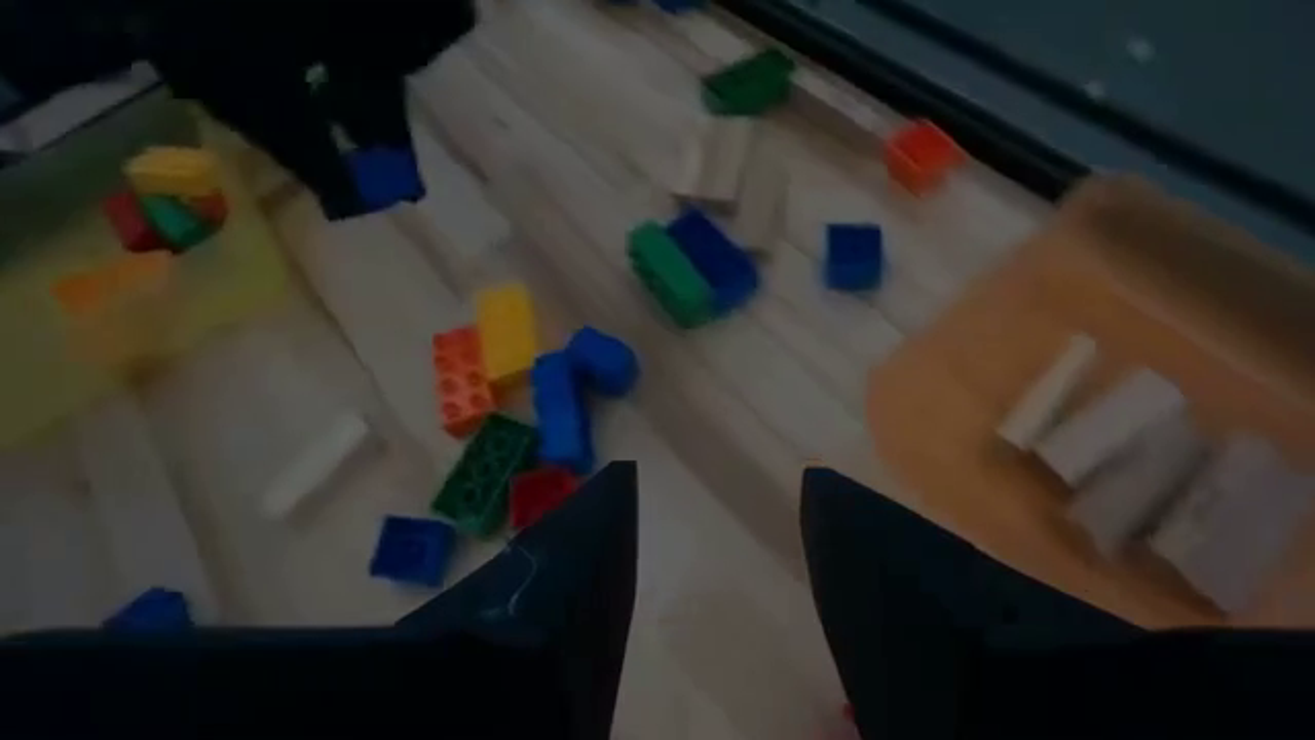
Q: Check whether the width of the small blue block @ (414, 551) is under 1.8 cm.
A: Nope.
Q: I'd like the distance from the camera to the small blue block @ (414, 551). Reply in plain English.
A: In this image, the depth of the small blue block @ (414, 551) is roughly 34.4 cm.
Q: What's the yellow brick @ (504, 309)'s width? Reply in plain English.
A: Side to side, the width of the yellow brick @ (504, 309) is about 3.3 cm.
